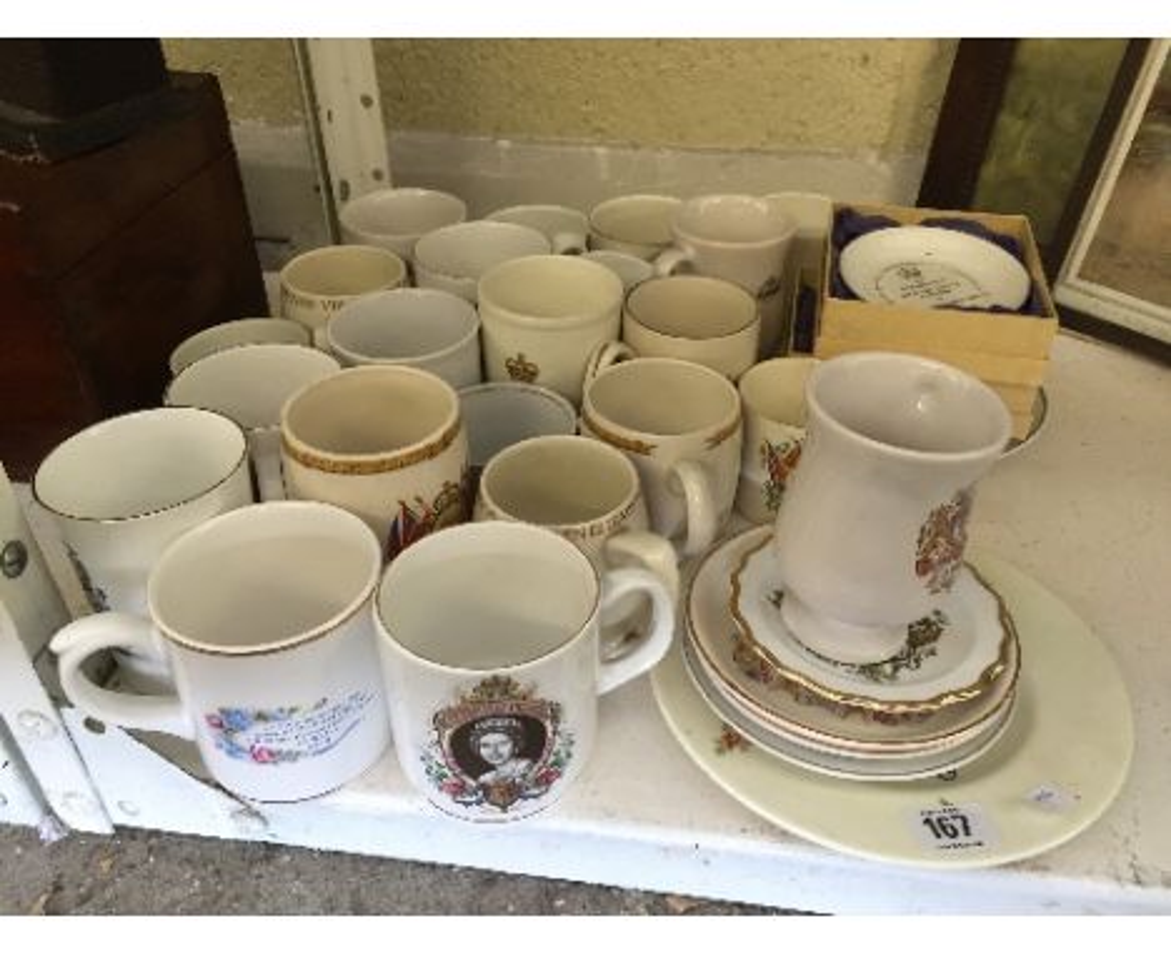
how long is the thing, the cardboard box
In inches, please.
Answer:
3.9 inches.
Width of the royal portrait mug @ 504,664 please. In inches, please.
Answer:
4.3 inches.
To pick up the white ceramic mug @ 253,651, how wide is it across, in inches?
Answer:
4.5 inches.
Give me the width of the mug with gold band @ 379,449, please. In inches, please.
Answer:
3.1 inches.
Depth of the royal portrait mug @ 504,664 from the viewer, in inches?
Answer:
23.2 inches.
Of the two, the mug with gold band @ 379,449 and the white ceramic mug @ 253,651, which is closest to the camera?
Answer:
The white ceramic mug.
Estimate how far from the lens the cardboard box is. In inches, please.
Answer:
27.6 inches.
